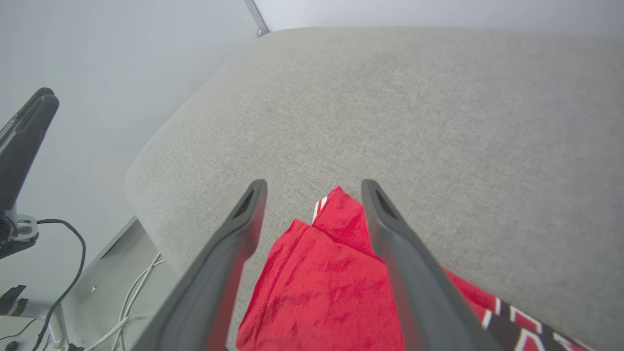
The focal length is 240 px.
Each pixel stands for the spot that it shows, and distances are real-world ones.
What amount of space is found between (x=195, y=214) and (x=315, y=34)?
42.1 cm

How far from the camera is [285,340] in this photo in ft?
0.55

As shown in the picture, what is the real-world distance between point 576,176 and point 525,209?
5.0 cm

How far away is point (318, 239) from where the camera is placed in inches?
7.48

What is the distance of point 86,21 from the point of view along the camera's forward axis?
56.9cm

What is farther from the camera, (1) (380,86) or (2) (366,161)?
(1) (380,86)

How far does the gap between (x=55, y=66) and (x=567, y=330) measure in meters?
0.97

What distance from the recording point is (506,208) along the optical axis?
0.18 metres

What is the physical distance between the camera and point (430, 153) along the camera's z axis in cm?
22.8

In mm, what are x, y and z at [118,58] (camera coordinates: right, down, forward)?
(-538, -320, 646)

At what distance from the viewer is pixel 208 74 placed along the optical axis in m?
0.84

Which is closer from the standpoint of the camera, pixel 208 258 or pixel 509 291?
pixel 208 258

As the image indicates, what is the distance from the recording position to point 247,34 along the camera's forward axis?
2.912 ft

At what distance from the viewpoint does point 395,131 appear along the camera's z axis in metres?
0.26

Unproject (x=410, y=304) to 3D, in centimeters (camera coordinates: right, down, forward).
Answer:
(2.7, 3.5, 6.3)

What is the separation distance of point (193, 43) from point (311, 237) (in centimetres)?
84.0

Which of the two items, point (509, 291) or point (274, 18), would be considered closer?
point (509, 291)
